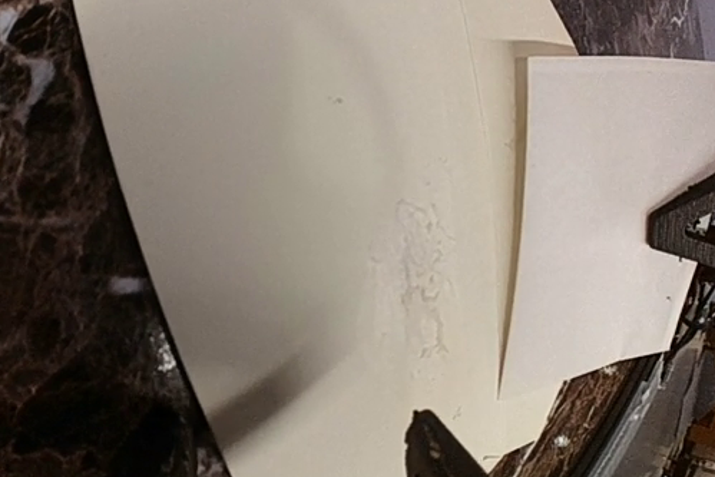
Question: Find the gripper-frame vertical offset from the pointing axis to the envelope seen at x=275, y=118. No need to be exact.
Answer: Roughly 6 centimetres up.

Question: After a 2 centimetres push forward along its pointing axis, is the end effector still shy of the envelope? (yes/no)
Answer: Yes

